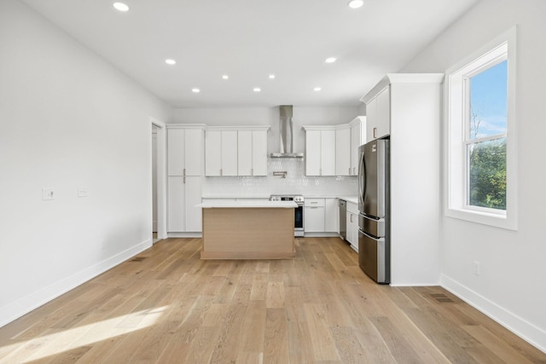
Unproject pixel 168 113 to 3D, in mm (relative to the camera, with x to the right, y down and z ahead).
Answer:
(-2219, -1449, 6383)

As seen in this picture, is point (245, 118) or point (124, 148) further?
point (245, 118)

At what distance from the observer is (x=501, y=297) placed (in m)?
2.47

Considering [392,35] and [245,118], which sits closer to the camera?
[392,35]

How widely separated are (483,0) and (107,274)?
4.98 m

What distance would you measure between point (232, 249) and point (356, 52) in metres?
3.21

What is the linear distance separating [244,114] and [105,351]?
5330 mm

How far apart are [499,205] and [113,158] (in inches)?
179

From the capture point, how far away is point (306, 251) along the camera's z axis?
5055 millimetres

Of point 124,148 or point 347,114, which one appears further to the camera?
point 347,114

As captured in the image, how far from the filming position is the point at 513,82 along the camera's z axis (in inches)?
91.0

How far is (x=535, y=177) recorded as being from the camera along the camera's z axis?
2.14 meters

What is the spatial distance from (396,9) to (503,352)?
291 centimetres

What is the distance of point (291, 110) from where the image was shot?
6434mm

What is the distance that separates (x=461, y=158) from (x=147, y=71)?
425 cm

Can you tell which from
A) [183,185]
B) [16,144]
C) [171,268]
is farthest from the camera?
[183,185]

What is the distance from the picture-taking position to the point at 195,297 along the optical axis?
3043 millimetres

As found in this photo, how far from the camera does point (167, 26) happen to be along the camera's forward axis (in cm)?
313

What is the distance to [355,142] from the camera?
19.1 ft

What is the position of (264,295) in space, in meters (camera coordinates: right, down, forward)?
(-0.08, 1.17, 3.11)

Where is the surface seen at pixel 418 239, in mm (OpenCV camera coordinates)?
(1618, 645, 3344)

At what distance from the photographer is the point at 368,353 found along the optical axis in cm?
204

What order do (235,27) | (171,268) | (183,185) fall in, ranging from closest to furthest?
(235,27)
(171,268)
(183,185)
